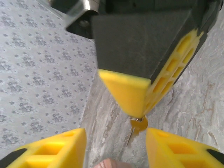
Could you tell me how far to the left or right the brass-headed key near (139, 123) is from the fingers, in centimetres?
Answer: Right by 1.9cm.
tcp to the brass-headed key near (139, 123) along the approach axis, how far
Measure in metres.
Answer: 0.013m.
